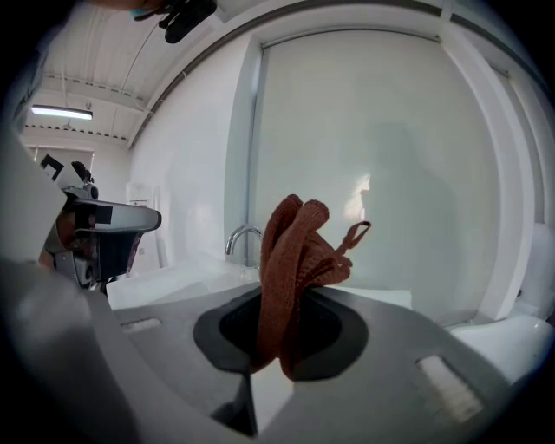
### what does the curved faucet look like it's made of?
shiny metal, maybe chrome

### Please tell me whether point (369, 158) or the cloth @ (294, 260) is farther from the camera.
Comparing the cloth @ (294, 260) and point (369, 158), the more distant object is point (369, 158).

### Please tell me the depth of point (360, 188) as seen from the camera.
In camera coordinates, point (360, 188) has a depth of 50.0 cm.

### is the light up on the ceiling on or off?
the ceiling light is on.

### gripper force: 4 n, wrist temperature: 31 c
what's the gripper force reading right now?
the gripper force is 4 n.

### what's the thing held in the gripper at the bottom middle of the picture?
a reddish-brown cloth

